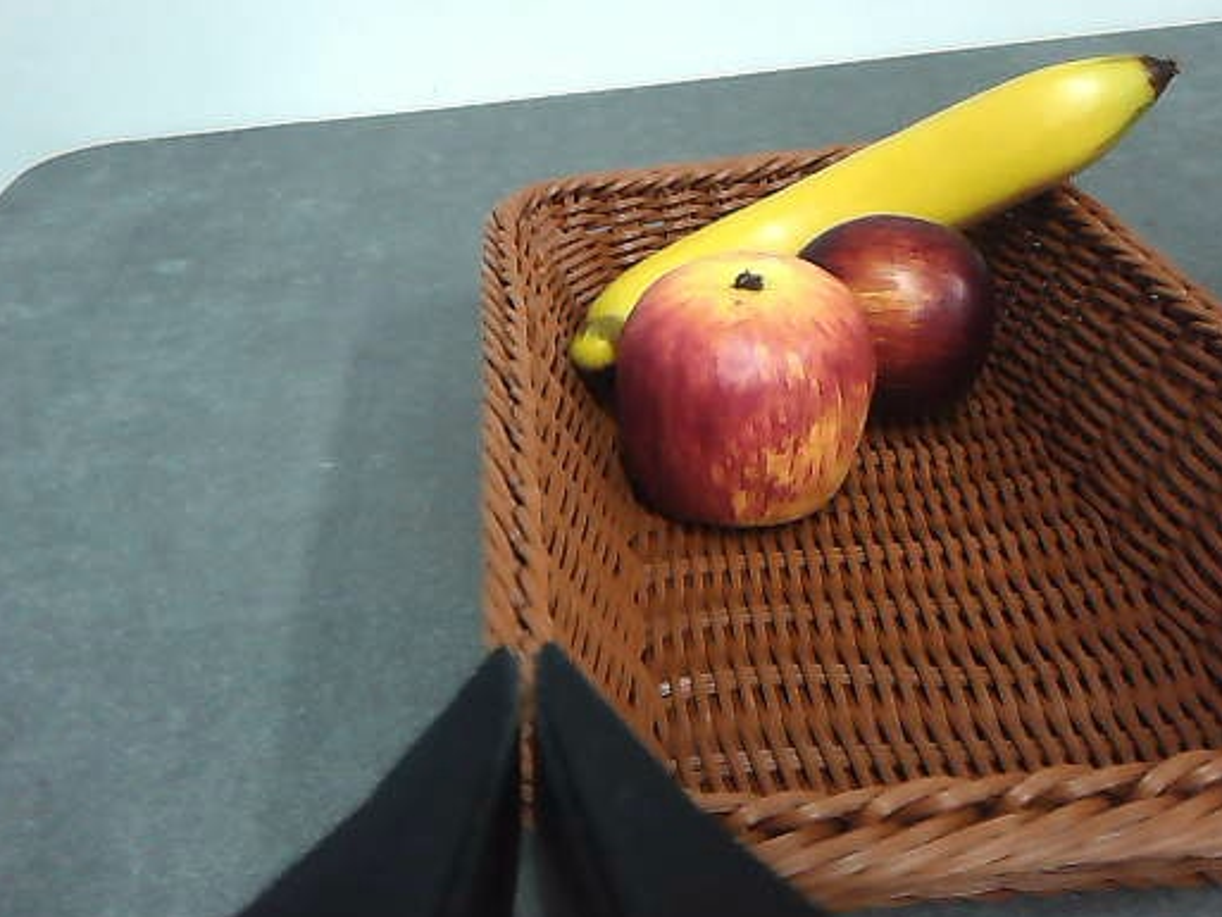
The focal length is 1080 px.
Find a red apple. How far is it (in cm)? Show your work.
Position in the image: (744, 370)
Endpoints: (744, 253), (744, 525)
Span in pixels = 525 - 253 = 272 px
True span ~ 7.4 cm
Depth = focal length * true span / span in pixels = 1080 * 7.4 / 272 = 29.4 cm
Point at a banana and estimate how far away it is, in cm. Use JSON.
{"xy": [1020, 136], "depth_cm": 33.7}
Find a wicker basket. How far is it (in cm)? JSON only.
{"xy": [977, 680], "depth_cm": 25.7}
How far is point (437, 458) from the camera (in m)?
0.37
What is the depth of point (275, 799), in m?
0.26
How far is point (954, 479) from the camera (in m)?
0.32
